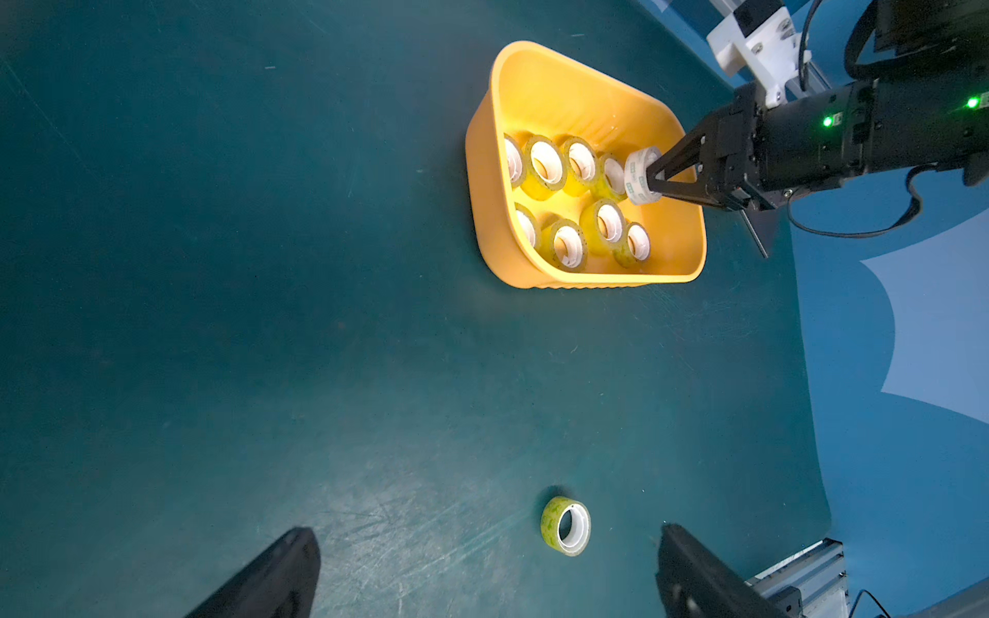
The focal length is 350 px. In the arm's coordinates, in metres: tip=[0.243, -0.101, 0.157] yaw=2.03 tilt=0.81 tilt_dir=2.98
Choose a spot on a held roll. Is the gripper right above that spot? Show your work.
Held roll: at (641, 172)
Going straight down, the gripper lands at: (368, 448)
Error right in the picture ≈ 0.228 m
Error up in the picture ≈ 0.225 m
Picture right, in the arm's axes = (cos(yaw), sin(yaw)) = (cos(2.03), sin(2.03)) = (-0.443, 0.896)
Picture up, in the arm's axes = (-sin(yaw), cos(yaw)) = (-0.896, -0.443)
Move = error right × picture right + error up × picture up = 0.228 × (-0.443, 0.896) + 0.225 × (-0.896, -0.443) = (-0.303, 0.105) m
New position = tip + move = (0.243, -0.101) + (-0.303, 0.105) = (-0.060, 0.004) m
Length of the move = √((-0.303)² + 0.105²) = 0.321 m
Lined up (within 0.02 m)? 0.321 ≥ 0.02, so no
